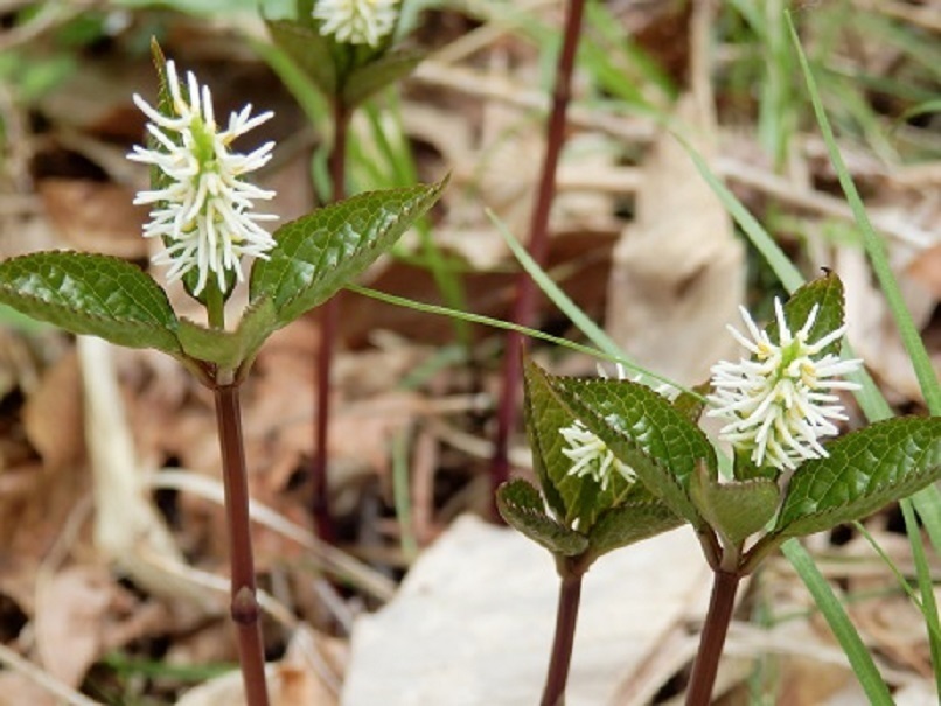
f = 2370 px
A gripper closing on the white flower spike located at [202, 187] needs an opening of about 1.7 centimeters.
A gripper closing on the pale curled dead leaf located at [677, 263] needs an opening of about 2.6 centimeters.
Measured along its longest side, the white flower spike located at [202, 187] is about 2.8 centimeters.
